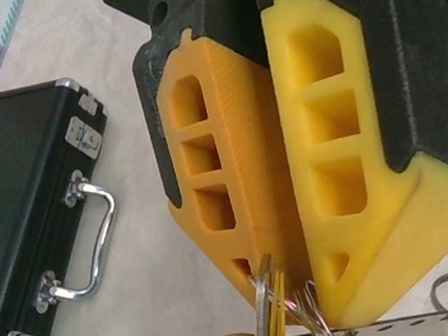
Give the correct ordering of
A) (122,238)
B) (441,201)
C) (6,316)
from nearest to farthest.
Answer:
(441,201) → (6,316) → (122,238)

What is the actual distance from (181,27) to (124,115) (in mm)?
426

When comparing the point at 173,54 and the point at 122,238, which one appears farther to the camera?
the point at 122,238

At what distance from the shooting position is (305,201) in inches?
3.50

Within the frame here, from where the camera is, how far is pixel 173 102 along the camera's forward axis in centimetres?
11.0

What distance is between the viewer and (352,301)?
88 mm

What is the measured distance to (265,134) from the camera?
0.107 m

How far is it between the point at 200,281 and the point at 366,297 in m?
0.314

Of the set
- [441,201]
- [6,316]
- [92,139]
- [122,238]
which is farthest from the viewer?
[92,139]

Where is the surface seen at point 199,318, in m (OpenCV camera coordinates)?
(-0.018, 0.115, 0.379)

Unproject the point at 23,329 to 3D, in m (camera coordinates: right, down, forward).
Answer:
(-0.160, 0.129, 0.408)

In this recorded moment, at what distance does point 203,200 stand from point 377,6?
0.178 feet

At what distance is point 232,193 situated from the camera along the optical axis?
102 mm

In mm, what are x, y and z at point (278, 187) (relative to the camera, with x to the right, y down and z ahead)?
(12, 4, 107)

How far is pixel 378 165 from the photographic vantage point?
78 mm

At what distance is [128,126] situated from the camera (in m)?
0.514

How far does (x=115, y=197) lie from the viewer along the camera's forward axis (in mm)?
478

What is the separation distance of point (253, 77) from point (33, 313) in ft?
1.232

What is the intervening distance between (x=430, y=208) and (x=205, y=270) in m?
0.328

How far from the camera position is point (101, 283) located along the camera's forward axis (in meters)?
0.441

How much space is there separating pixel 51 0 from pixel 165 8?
2.106 feet

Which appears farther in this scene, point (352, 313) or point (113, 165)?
point (113, 165)

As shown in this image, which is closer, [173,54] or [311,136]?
[311,136]
